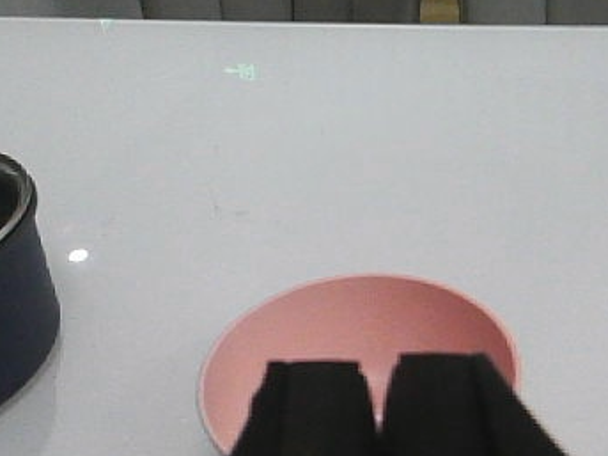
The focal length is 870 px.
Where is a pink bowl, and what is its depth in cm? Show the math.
Position in the image: (358, 343)
Edges: (201, 382), (495, 317)
Size in pixels = √((495 − 201)² + (382 − 317)²) = 301 px
Actual size ≈ 13.5 cm
Depth = focal length × actual size ÷ size in pixels = 870 × 13.5 ÷ 301 = 39.0 cm
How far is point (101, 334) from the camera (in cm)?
50.0
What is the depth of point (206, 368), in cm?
37.4
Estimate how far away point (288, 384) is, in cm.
10.9
